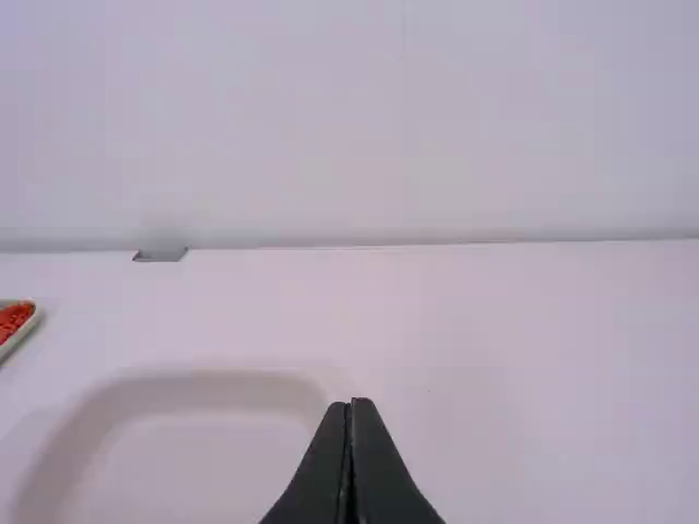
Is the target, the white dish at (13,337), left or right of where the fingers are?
Left, judging by the image.
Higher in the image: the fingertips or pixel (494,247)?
In the image, pixel (494,247) appears higher than the fingertips.
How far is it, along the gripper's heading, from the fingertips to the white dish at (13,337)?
26.4 cm or so.
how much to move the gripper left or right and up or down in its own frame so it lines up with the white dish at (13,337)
Go 32.5 cm left and 16.5 cm down.
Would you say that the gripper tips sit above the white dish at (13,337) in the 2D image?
No.
